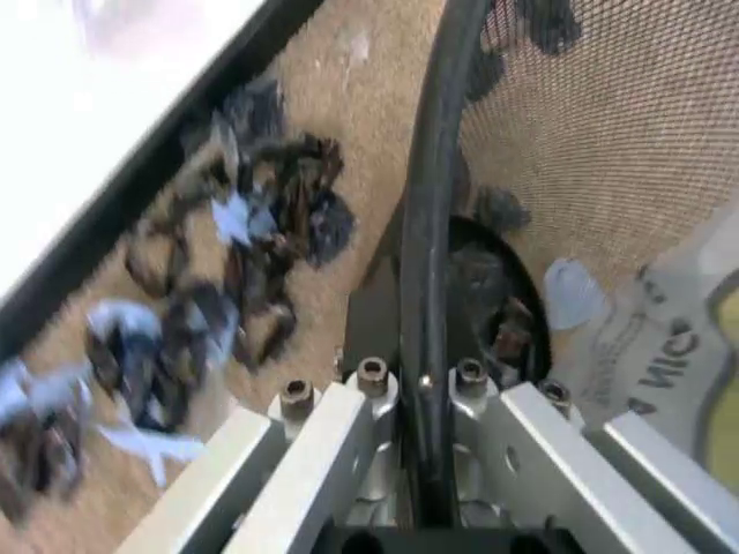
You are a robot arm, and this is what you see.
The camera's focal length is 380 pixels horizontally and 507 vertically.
The z-distance from the camera to the point at (196, 409) is 0.322 meters.
Of the point at (148, 457) and the point at (346, 112), the camera is closer to the point at (148, 457).
The point at (228, 286) lies at a distance from the point at (196, 409) of about 0.083 meters.
Seen from the camera, the point at (228, 286) lies at a depth of 0.337 meters.
The point at (20, 391) has a depth from the camera of 0.314 meters.
In camera coordinates, the point at (189, 217) has a depth of 0.342 meters.
